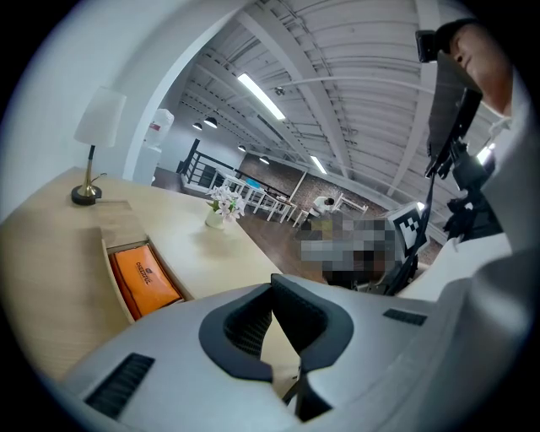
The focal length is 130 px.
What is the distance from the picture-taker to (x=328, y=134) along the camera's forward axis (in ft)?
8.178

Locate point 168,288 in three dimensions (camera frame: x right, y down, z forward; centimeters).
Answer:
(-18.3, 13.3, 17.0)

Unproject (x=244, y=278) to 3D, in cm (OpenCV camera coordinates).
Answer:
(-9.0, 21.9, 39.5)

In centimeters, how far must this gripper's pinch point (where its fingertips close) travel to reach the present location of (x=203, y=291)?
28.6

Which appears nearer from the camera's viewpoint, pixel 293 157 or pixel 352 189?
pixel 352 189

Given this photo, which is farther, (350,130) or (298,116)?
(298,116)

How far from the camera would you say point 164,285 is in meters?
0.169

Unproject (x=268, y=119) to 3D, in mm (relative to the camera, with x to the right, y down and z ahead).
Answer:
(-66, -2675, 3109)

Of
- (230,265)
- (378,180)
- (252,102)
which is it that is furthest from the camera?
(378,180)

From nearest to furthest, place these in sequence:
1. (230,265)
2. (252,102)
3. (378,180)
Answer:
1. (230,265)
2. (252,102)
3. (378,180)

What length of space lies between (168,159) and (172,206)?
5.256 metres

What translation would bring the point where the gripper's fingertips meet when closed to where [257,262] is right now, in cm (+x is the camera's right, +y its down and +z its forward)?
(-6.5, 15.6, 40.9)

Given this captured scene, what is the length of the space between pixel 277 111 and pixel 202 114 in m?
3.920

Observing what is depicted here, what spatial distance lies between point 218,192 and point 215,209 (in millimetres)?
78

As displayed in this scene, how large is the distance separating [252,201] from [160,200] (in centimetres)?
375.3

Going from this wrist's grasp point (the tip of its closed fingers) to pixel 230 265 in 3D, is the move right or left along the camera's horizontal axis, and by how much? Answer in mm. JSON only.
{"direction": "left", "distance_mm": 151}

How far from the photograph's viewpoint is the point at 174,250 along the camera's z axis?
333mm

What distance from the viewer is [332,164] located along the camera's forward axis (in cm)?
430.8

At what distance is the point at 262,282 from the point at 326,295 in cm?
41.1

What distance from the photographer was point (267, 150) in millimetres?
5086

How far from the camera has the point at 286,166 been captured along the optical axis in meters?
4.995

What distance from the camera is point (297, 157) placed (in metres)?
4.923

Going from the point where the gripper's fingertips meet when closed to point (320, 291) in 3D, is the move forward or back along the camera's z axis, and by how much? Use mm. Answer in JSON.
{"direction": "back", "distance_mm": 37}

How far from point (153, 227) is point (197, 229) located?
173mm

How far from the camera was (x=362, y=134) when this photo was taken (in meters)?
2.139

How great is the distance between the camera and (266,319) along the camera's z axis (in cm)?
8.9
